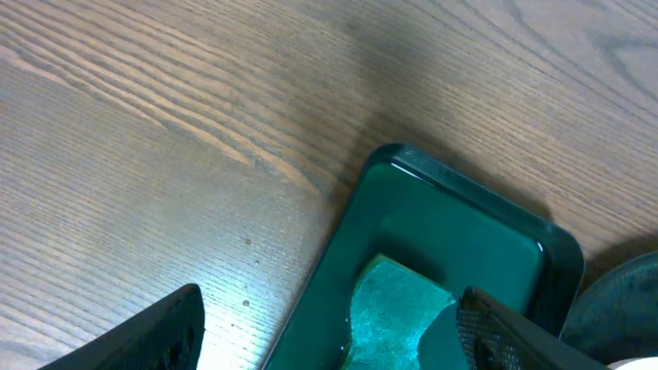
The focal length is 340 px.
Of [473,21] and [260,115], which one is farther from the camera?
[473,21]

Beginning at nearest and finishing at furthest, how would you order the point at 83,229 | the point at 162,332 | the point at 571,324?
the point at 162,332, the point at 83,229, the point at 571,324

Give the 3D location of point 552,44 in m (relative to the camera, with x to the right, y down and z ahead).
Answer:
(0.217, -0.138, 0.324)

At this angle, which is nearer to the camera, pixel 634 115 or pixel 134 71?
pixel 134 71

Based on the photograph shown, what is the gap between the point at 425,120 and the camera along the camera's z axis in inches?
11.76

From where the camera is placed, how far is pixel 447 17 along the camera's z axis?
314mm

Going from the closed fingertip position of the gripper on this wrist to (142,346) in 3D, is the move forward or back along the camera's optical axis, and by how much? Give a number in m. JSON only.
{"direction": "back", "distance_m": 0.030}

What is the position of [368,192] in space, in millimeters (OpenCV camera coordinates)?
(31, 6, 281)

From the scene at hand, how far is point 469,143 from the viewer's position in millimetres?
302

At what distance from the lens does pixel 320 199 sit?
27.9 centimetres

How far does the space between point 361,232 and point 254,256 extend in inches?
3.49

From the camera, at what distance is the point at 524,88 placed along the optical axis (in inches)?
12.39

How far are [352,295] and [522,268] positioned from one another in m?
0.156

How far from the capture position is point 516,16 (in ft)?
1.062

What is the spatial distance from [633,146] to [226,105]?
0.385 metres

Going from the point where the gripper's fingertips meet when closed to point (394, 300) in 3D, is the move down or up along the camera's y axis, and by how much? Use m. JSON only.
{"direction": "down", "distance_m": 0.051}

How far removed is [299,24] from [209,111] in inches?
4.40

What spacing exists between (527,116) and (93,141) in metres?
0.379

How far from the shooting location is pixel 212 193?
10.59 inches

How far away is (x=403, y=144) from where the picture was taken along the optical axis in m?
0.271

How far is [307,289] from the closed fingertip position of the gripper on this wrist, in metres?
0.180

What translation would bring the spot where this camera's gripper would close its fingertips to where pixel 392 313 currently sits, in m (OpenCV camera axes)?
(0.046, 0.060, 0.148)

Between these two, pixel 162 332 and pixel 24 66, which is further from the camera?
pixel 24 66

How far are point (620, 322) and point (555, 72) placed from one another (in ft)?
0.776

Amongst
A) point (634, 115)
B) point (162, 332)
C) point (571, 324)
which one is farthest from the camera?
point (634, 115)

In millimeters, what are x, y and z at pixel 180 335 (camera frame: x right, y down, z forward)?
(-37, 37, 81)

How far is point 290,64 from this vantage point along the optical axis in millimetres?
290
